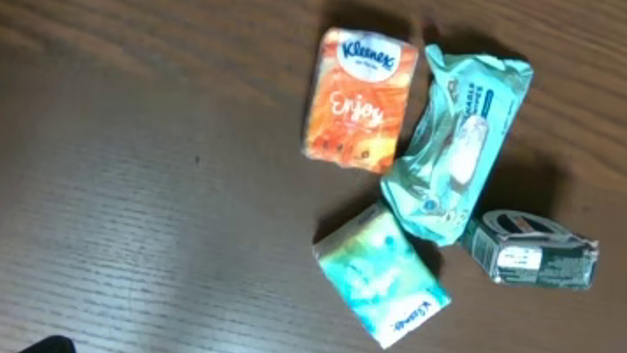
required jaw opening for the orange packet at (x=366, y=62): 2 in.
